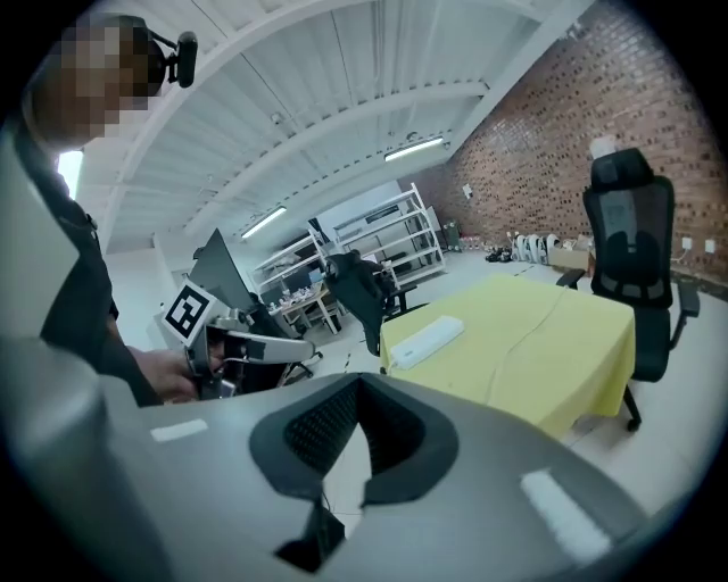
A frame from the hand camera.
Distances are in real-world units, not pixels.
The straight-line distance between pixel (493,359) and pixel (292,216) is 179 inches.
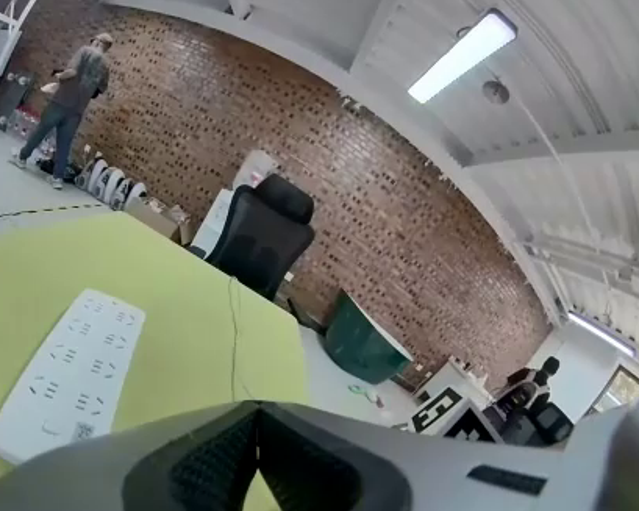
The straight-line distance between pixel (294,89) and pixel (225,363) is 117 inches.
